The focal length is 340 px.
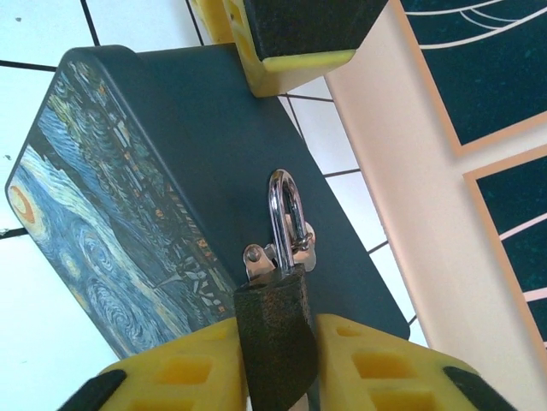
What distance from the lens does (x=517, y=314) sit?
0.386m

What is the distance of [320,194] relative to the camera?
14.6cm

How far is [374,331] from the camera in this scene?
0.078 meters

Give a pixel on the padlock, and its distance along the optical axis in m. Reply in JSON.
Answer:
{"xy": [273, 334], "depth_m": 0.072}

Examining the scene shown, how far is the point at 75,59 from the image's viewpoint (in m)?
0.100

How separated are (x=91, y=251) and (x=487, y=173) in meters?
0.408

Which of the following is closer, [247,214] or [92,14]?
[247,214]

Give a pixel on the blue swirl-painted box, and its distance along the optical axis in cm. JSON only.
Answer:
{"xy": [112, 171], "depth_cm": 11.2}

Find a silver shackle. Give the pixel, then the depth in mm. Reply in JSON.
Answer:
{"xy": [284, 213], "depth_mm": 108}

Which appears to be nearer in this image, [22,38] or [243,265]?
[243,265]

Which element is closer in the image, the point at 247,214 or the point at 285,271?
the point at 285,271

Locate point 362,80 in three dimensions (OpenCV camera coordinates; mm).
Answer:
(122, -175, 456)

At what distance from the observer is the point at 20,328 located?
163mm

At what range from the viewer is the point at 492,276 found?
0.396m

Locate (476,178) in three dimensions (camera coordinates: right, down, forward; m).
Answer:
(0.238, -0.036, 0.392)

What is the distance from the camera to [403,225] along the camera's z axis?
1.462 ft

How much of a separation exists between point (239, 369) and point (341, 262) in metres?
0.080

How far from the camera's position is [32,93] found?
19.9 centimetres

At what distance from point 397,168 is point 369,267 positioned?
0.324 metres
